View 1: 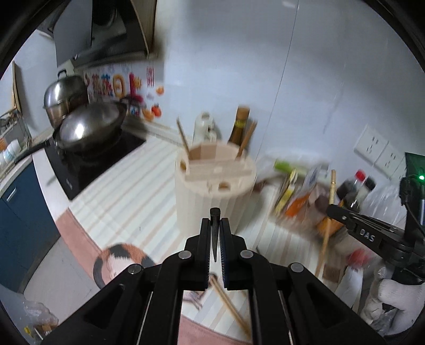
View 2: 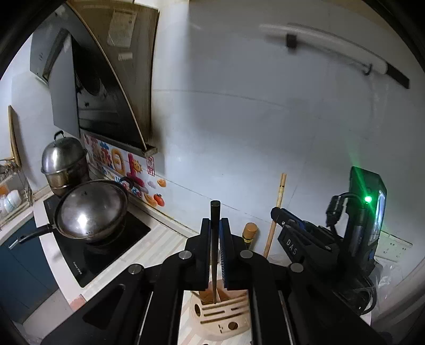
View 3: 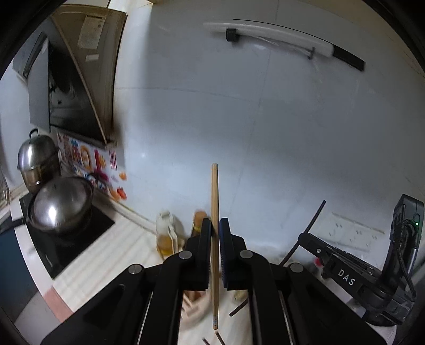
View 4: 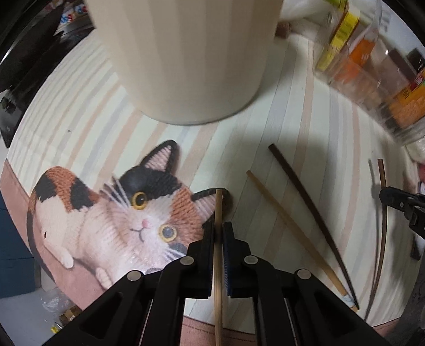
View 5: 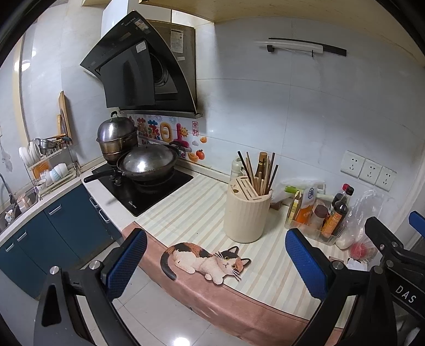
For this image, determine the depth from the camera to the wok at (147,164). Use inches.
It's 29.9 inches away.
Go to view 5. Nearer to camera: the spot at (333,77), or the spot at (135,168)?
Closer: the spot at (333,77)
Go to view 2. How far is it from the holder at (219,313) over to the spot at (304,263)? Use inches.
That's roughly 9.5 inches.
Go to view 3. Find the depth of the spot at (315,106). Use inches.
10.0 inches, roughly.
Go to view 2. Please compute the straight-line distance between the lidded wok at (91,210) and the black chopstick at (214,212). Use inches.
Straight line: 21.1 inches.
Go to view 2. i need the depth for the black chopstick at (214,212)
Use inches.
Approximately 4.8 inches.
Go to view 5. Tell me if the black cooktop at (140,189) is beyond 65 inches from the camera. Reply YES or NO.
NO
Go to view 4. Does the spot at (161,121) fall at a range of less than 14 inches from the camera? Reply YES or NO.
YES
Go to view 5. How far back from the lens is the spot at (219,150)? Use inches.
I'd estimate 33.5 inches.
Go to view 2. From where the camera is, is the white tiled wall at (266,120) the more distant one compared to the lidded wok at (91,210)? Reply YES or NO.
NO
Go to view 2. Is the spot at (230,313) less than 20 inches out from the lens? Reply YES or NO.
YES
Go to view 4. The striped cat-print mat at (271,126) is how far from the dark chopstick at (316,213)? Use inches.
Close to 3.9 inches.
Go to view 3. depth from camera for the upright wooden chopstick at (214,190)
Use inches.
Looks like 5.1 inches.
